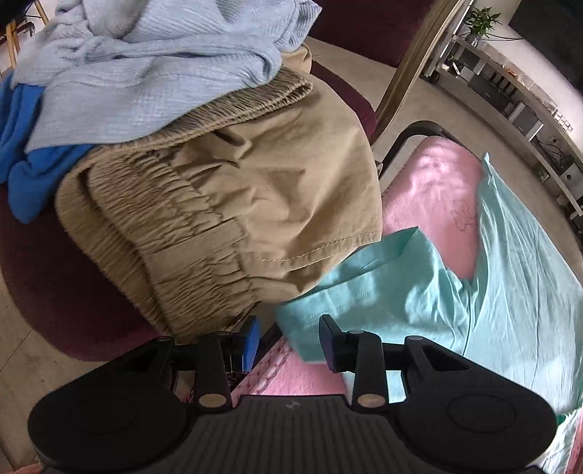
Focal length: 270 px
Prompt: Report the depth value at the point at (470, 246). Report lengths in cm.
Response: 25.2

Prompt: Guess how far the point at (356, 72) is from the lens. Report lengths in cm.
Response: 125.8

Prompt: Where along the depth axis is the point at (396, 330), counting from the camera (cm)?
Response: 17.4

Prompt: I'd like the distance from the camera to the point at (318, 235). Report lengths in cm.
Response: 16.0

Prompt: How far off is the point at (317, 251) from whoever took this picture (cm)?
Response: 15.8

